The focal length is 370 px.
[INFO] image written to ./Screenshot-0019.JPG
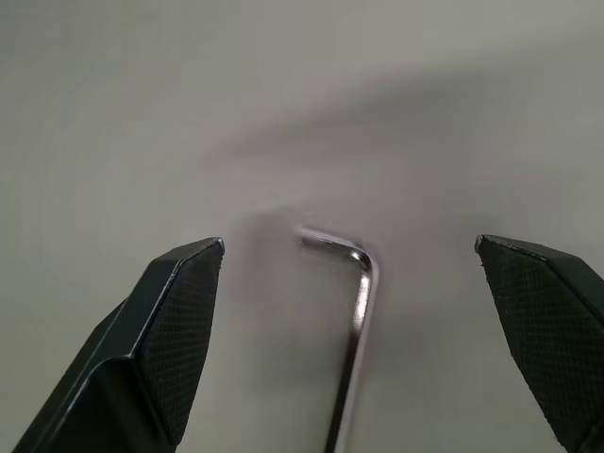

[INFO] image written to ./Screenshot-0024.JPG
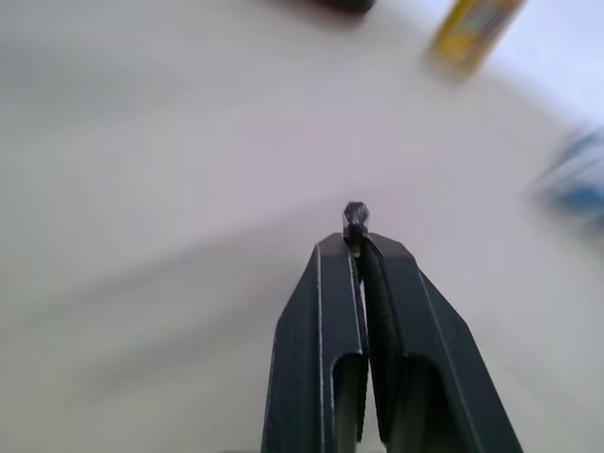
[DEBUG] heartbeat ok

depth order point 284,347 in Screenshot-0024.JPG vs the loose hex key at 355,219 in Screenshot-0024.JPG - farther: loose hex key at 355,219 in Screenshot-0024.JPG
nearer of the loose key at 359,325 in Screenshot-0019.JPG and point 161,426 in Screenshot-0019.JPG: point 161,426 in Screenshot-0019.JPG
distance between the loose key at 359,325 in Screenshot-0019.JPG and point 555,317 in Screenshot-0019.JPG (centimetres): 6.1
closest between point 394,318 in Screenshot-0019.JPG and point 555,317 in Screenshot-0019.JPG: point 555,317 in Screenshot-0019.JPG
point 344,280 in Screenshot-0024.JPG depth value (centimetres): 7.3
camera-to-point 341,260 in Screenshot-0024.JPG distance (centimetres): 8.0
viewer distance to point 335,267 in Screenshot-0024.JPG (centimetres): 7.8
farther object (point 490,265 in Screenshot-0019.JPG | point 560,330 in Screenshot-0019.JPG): point 490,265 in Screenshot-0019.JPG
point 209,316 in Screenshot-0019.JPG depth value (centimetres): 8.8
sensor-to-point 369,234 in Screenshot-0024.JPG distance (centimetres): 8.9
